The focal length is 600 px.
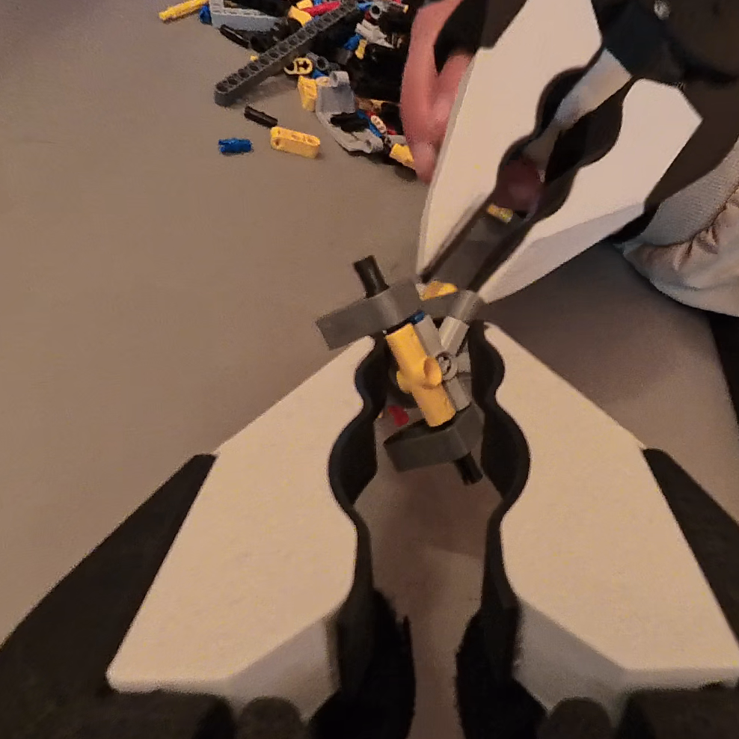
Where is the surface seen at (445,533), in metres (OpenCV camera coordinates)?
(0.027, 0.056, 0.199)

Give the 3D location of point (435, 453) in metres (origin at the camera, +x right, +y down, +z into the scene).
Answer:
(0.017, 0.021, 0.146)

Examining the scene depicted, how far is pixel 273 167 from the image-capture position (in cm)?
29.4

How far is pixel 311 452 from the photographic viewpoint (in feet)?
0.313

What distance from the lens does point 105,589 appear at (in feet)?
0.249

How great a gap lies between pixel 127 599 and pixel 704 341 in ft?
1.100

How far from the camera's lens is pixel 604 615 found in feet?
0.217

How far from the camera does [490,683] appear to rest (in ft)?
0.565

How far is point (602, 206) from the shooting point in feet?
0.546

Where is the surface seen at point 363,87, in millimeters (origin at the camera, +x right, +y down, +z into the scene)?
(0, -150, 330)

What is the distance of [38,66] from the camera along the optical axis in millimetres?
284

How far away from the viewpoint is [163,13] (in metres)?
0.338

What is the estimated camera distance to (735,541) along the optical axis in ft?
0.240
